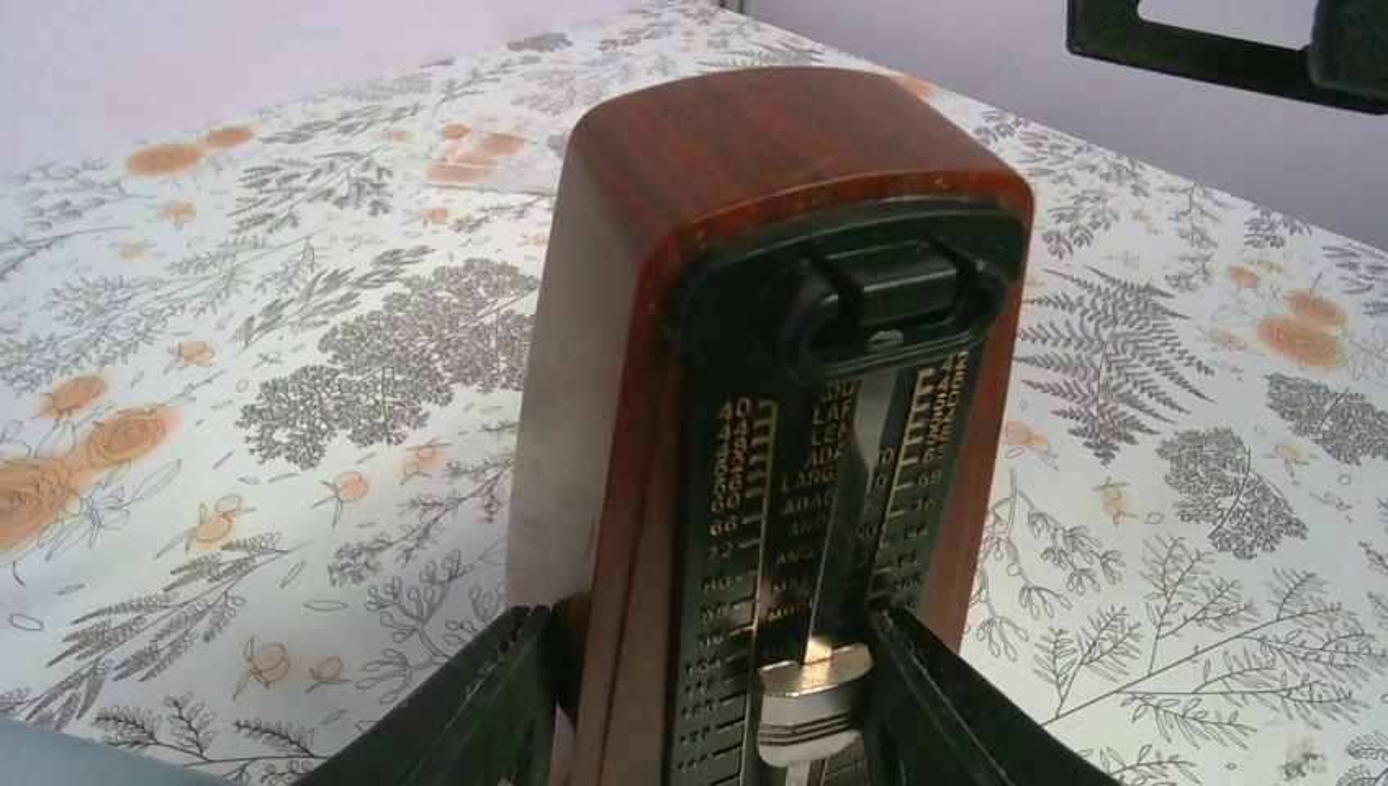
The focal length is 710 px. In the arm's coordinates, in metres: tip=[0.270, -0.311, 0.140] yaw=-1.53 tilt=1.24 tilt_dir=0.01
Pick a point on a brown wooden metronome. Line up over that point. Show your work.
Brown wooden metronome: at (788, 261)
Where the gripper would land: (710, 647)
Gap right in the picture ≈ 0.002 m
Gap up in the picture ≈ 0.002 m
Picture right, in the arm's axes = (cos(yaw), sin(yaw)) = (cos(-1.53), sin(-1.53)) = (0.041, -0.999)
Picture up, in the arm's axes = (-sin(yaw), cos(yaw)) = (0.999, 0.041)
Move = gap right × picture right + gap up × picture up = 0.002 × (0.041, -0.999) + 0.002 × (0.999, 0.041) = (0.002, -0.002) m
Target = tip + move = (0.270, -0.311) + (0.002, -0.002) = (0.272, -0.313) m
Length of the move = √(0.002² + (-0.002)²) = 0.003 m
Already lined up (within 0.02 m)? 0.003 < 0.02, so yes
